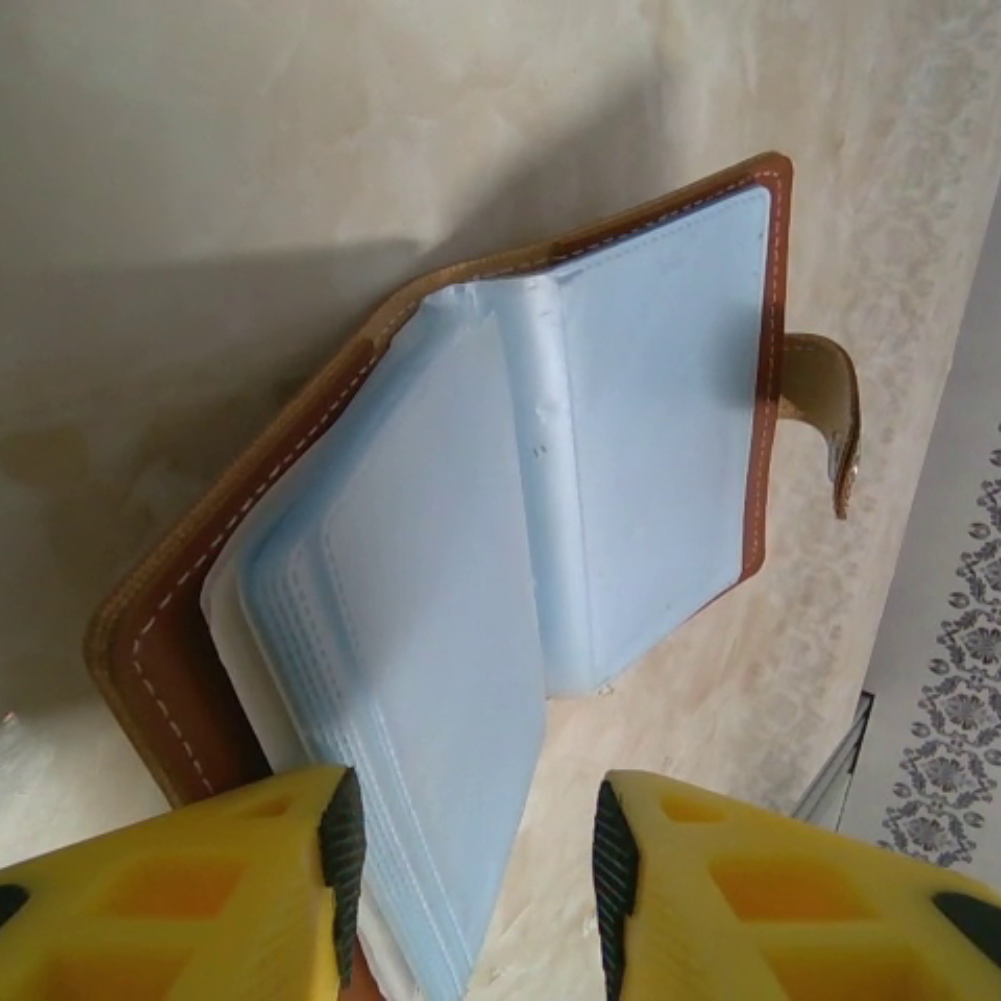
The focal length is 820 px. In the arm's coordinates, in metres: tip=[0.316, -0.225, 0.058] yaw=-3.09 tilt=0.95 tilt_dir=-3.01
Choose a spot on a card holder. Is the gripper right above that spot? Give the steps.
Card holder: pixel (651, 416)
Where the gripper would land: (395, 763)
Offset right in the image ≈ 0.076 m
Offset up in the image ≈ 0.026 m
Image right, in the arm's axes = (cos(yaw), sin(yaw)) = (cos(-3.09), sin(-3.09)) = (-0.999, -0.052)
Image up, in the arm's axes = (-sin(yaw), cos(yaw)) = (0.052, -0.999)
Move = offset right * image right + offset up * image up = 0.076 * (-0.999, -0.052) + 0.026 * (0.052, -0.999) = (-0.075, -0.030) m
Target = tip + move = (0.316, -0.225) + (-0.075, -0.030) = (0.241, -0.255) m
Length of the move = sqrt((-0.075)^2 + (-0.030)^2) = 0.081 m
Lined up (within 0.02 m)? 0.081 >= 0.02, so no
